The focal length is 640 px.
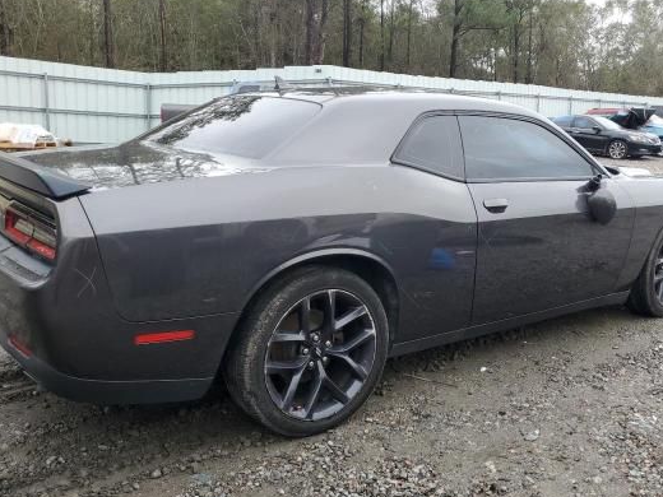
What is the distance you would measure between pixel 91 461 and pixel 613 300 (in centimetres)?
329

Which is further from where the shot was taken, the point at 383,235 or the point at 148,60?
the point at 148,60

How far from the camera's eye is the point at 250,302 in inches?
101

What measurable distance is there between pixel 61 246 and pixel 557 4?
50.7 m

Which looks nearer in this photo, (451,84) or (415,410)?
(415,410)

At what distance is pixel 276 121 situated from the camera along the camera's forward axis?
10.1ft

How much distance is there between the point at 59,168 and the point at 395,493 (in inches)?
72.1

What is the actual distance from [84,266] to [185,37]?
35.9 m

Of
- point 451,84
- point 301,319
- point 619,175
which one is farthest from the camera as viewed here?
point 451,84

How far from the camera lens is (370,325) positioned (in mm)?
2872

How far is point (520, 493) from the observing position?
8.03 feet

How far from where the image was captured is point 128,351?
2.30 meters

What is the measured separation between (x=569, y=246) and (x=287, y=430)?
1.95 m

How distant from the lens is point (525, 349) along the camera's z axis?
3.90 m

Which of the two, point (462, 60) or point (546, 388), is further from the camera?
point (462, 60)

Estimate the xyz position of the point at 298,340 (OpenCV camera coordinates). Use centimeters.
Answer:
(-14, 39, 270)

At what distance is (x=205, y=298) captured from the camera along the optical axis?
2378 millimetres

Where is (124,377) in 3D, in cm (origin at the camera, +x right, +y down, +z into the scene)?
(-76, 47, 235)

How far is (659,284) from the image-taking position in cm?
451

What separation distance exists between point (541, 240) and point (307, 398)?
1571 mm

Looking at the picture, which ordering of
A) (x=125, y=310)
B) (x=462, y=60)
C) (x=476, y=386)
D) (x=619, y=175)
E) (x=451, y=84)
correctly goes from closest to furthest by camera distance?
(x=125, y=310)
(x=476, y=386)
(x=619, y=175)
(x=451, y=84)
(x=462, y=60)

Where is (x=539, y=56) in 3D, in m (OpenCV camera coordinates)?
(15.80, -14.54, 48.13)

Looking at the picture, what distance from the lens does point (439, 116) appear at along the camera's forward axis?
3.28 m
